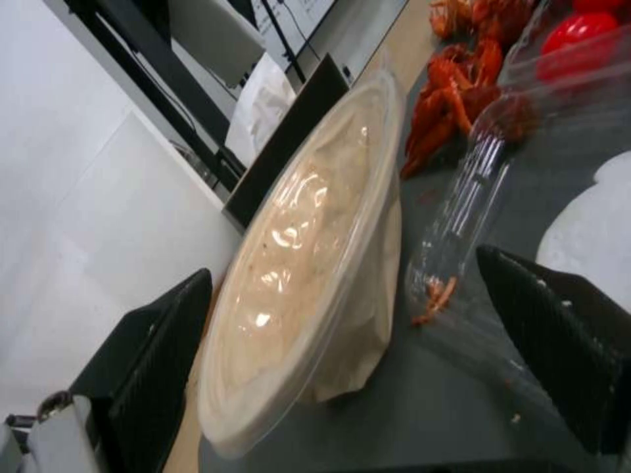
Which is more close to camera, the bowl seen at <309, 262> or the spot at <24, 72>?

The bowl seen at <309, 262>.

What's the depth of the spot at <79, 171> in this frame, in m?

It's about 0.442 m away.

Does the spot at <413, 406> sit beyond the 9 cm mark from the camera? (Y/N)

Y

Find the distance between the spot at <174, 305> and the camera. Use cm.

Looks like 9.4 cm.

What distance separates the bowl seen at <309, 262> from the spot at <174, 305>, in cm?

13.1 cm or so.

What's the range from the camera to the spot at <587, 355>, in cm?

7.0 cm from the camera.

